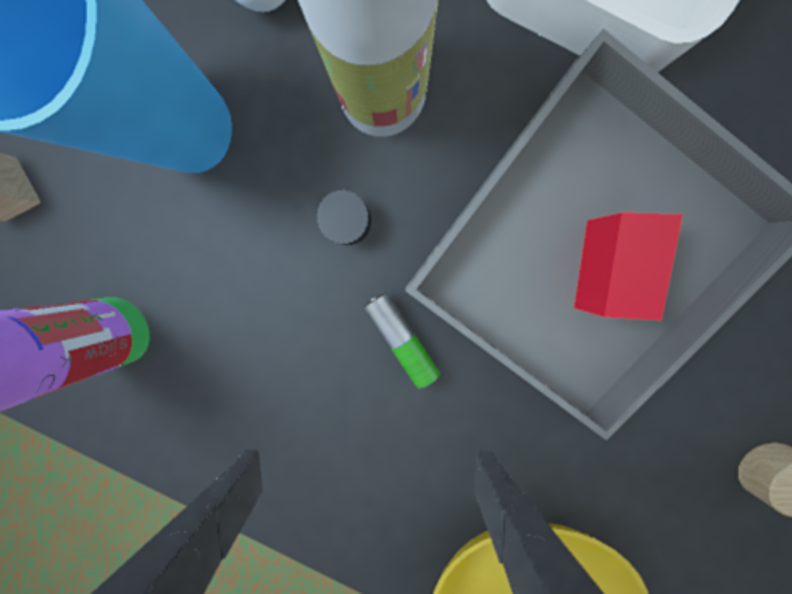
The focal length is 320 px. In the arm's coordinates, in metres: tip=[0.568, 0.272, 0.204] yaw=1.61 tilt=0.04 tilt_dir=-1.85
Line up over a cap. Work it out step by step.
Cap: at (344, 218)
Spot straight below the gripper: (386, 362)
Offset right in the image ≈ -0.022 m
Offset up in the image ≈ 0.095 m
Image right, in the arm's axes = (cos(yaw), sin(yaw)) = (cos(1.61), sin(1.61)) = (-0.039, 0.999)
Image up, in the arm's axes = (-sin(yaw), cos(yaw)) = (-0.999, -0.039)
Move = offset right × image right + offset up × image up = -0.022 × (-0.039, 0.999) + 0.095 × (-0.999, -0.039) = (-0.094, -0.026) m
Goal = tip + move = (0.568, 0.272) + (-0.094, -0.026) = (0.474, 0.246) m
Length of the move = √((-0.094)² + (-0.026)²) = 0.098 m
Already lined up (within 0.02 m)? 0.098 ≥ 0.02, so no
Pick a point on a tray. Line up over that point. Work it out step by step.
Tray: at (583, 178)
Spot straight below the gripper: (386, 362)
Offset right in the image ≈ 0.122 m
Offset up in the image ≈ 0.117 m
Image right, in the arm's axes = (cos(yaw), sin(yaw)) = (cos(1.61), sin(1.61)) = (-0.039, 0.999)
Image up, in the arm's axes = (-sin(yaw), cos(yaw)) = (-0.999, -0.039)
Move = offset right × image right + offset up × image up = 0.122 × (-0.039, 0.999) + 0.117 × (-0.999, -0.039) = (-0.122, 0.117) m
Goal = tip + move = (0.568, 0.272) + (-0.122, 0.117) = (0.446, 0.389) m
Length of the move = √((-0.122)² + 0.117²) = 0.169 m
Already lined up (within 0.02 m)? 0.169 ≥ 0.02, so no
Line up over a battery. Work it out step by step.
Battery: at (402, 339)
Spot straight below the gripper: (386, 362)
Offset right in the image ≈ 0.012 m
Offset up in the image ≈ 0.021 m
Image right, in the arm's axes = (cos(yaw), sin(yaw)) = (cos(1.61), sin(1.61)) = (-0.039, 0.999)
Image up, in the arm's axes = (-sin(yaw), cos(yaw)) = (-0.999, -0.039)
Move = offset right × image right + offset up × image up = 0.012 × (-0.039, 0.999) + 0.021 × (-0.999, -0.039) = (-0.021, 0.011) m
Goal = tip + move = (0.568, 0.272) + (-0.021, 0.011) = (0.547, 0.283) m
Length of the move = √((-0.021)² + 0.011²) = 0.024 m
Already lined up (within 0.02 m)? 0.024 ≥ 0.02, so no
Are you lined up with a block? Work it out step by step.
Block: at (628, 265)
Spot straight below the gripper: (386, 362)
Offset right in the image ≈ 0.132 m
Offset up in the image ≈ 0.065 m
Image right, in the arm's axes = (cos(yaw), sin(yaw)) = (cos(1.61), sin(1.61)) = (-0.039, 0.999)
Image up, in the arm's axes = (-sin(yaw), cos(yaw)) = (-0.999, -0.039)
Move = offset right × image right + offset up × image up = 0.132 × (-0.039, 0.999) + 0.065 × (-0.999, -0.039) = (-0.070, 0.129) m
Goal = tip + move = (0.568, 0.272) + (-0.070, 0.129) = (0.498, 0.401) m
Length of the move = √((-0.070)² + 0.129²) = 0.147 m
Lined up (within 0.02 m)? 0.147 ≥ 0.02, so no
